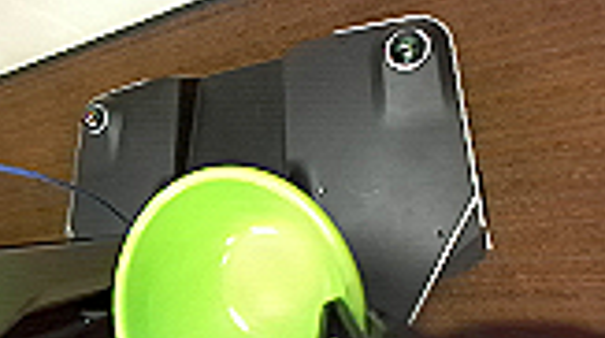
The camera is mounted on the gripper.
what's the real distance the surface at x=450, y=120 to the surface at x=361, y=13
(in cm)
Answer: 41cm
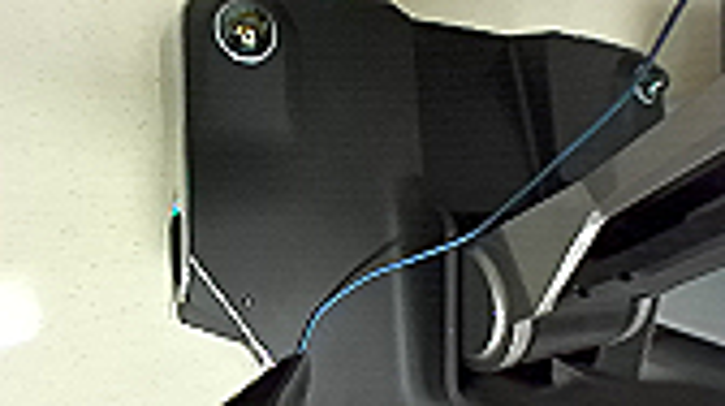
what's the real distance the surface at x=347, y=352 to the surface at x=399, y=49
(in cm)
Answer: 30cm
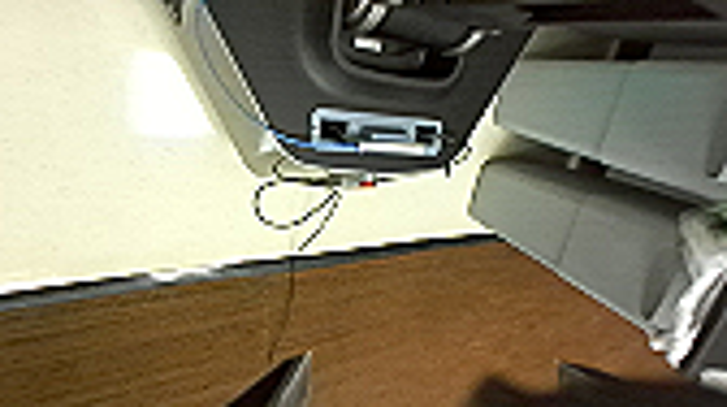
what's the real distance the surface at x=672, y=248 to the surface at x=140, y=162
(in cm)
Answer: 106cm
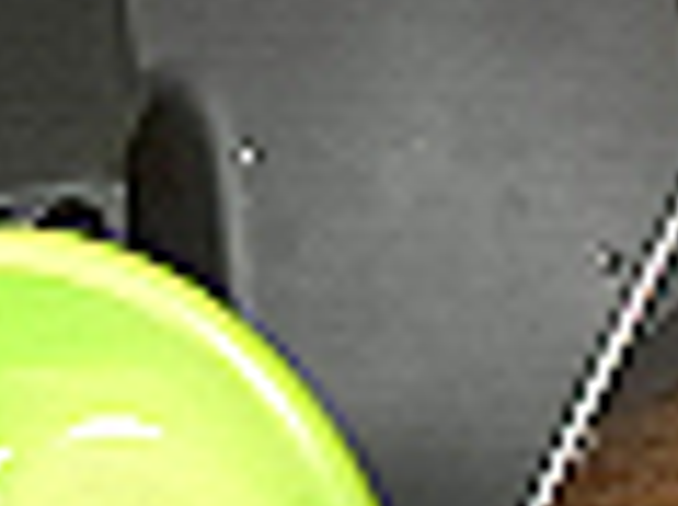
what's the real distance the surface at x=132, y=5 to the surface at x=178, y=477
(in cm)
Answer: 32cm
